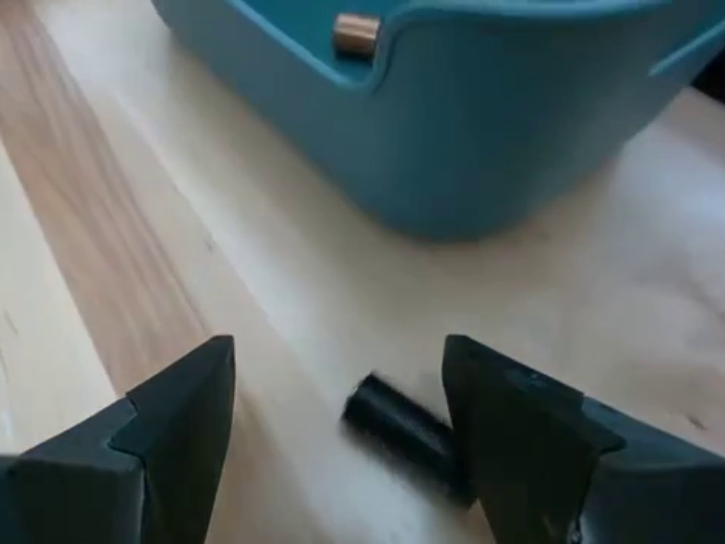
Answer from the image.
(1) Consider the teal bin at <508, 88>. Is the copper-topped battery at <357, 27> to its right or its left in the image?
A) right
B) left
Solution: B) left
(2) When the copper-topped battery at <357, 27> is moved over to the teal bin at <508, 88>, does it end up farther from the camera or closer to it?
A) closer
B) farther
Solution: A) closer
(3) Based on this camera view, which vertical direction (down or up) increases the gripper's clearance from the copper-topped battery at <357, 27>?
A) up
B) down
Solution: B) down
